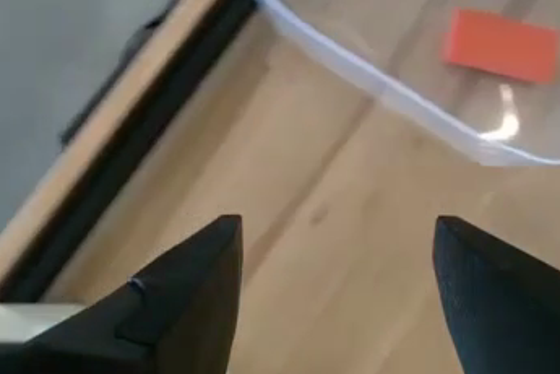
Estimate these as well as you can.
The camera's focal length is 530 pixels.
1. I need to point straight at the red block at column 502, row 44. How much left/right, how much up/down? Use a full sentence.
Aiming the tool tip at the red block at column 502, row 44 without moving forward requires 10.7 centimetres to the right and 1.0 centimetres up.
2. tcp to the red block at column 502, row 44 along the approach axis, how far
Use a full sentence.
In the gripper's forward direction, the gap from the tips to the red block at column 502, row 44 measures 21.1 centimetres.
